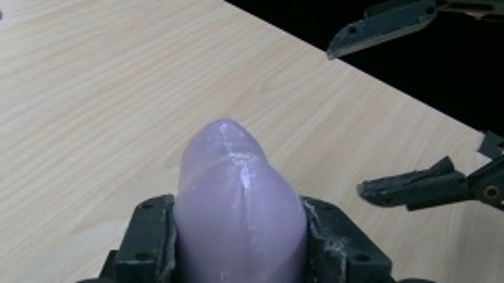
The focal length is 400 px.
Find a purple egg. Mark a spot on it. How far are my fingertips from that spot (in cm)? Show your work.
Where the fingertips would meet: pixel (236, 226), depth ≈ 11.4 cm
Purple egg: pixel (238, 214), depth ≈ 7.9 cm
Forward = object depth − fingertip depth = 7.9 − 11.4 = -3.5 cm
Right of the fingertips ≈ -0.3 cm
Down from the fingertips ≈ -0.5 cm
Straight-line distance = √(forward² + right² + down²) = √((-3.5)² + (-0.3)² + (-0.5)²) = 3.5 cm
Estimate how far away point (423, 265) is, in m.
0.289
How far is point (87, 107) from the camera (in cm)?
33.4
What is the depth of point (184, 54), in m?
0.414
